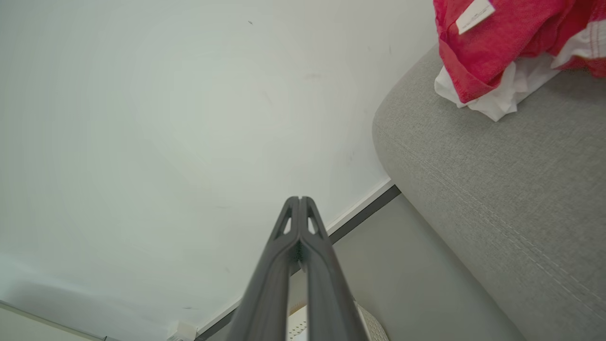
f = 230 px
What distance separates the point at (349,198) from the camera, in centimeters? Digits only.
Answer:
70.1
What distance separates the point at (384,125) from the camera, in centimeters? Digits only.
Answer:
39.4
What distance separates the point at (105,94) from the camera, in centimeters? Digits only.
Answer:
49.6
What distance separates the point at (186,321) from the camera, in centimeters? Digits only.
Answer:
92.8
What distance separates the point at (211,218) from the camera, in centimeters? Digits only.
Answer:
68.7
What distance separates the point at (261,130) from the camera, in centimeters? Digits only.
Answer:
57.1
